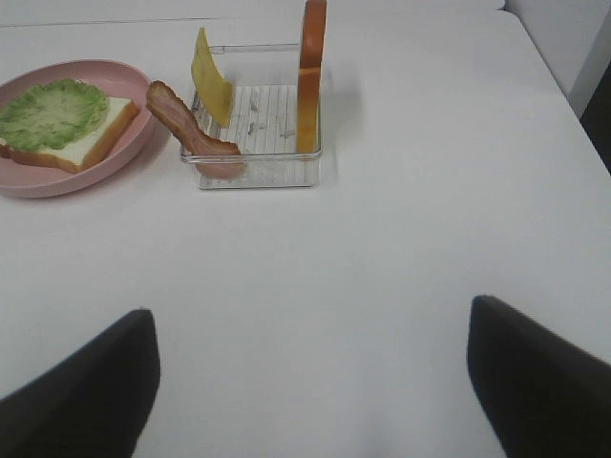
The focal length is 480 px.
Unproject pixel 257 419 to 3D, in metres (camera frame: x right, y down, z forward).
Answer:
(-0.033, 0.145, 0.333)

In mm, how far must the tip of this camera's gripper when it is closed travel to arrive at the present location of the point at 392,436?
241

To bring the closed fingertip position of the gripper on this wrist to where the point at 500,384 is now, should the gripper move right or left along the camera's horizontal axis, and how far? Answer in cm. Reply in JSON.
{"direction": "right", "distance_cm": 4.2}

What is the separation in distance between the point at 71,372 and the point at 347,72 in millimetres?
556

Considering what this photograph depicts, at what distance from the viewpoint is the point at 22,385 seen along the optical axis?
35.6 centimetres

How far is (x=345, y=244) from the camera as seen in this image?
1.399ft

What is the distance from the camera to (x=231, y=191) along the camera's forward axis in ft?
1.561

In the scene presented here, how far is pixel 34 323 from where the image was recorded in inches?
15.36

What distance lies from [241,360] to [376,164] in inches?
9.43

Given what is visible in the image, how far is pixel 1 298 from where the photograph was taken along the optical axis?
1.338 feet

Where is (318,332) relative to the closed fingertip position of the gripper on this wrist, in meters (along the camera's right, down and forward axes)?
(0.010, 0.063, 0.252)

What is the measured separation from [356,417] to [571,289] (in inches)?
8.02

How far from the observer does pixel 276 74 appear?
58.1cm

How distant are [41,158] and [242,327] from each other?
28.7 cm

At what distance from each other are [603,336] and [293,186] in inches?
11.27

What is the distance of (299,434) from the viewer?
325mm

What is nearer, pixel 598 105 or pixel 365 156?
pixel 365 156

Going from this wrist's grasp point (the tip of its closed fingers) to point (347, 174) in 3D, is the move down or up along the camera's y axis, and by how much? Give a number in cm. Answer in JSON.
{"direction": "up", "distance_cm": 6.9}

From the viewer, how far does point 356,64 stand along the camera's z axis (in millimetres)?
608

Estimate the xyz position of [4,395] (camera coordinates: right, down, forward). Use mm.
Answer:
(-221, 135, 353)

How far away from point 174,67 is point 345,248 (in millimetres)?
359

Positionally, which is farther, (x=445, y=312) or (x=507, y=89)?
(x=507, y=89)

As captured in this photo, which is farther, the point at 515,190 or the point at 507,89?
the point at 507,89

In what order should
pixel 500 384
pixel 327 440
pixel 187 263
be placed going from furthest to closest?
pixel 187 263 > pixel 327 440 > pixel 500 384

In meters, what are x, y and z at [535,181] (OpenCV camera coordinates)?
(0.223, -0.029, 0.466)

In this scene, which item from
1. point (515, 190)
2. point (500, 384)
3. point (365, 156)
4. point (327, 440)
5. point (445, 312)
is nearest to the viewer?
point (500, 384)

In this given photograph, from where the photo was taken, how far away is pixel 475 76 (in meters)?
0.579
